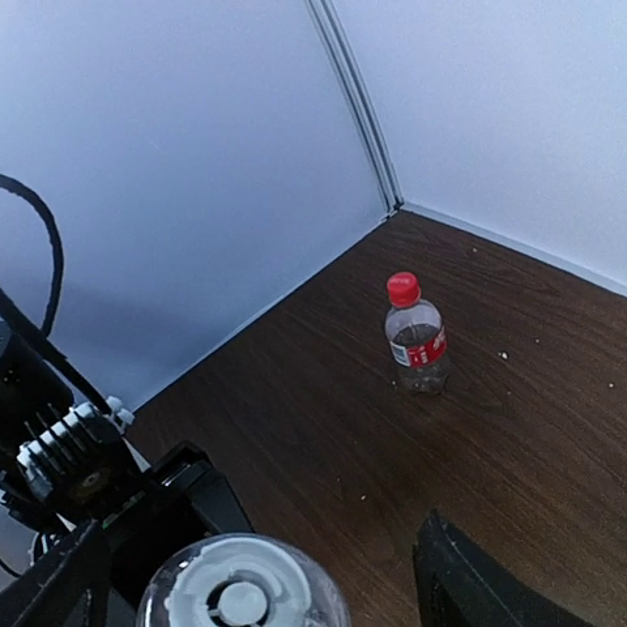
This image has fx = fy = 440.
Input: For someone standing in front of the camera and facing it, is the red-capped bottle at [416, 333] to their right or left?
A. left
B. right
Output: A
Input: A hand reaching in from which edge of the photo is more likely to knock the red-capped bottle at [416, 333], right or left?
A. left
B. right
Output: B
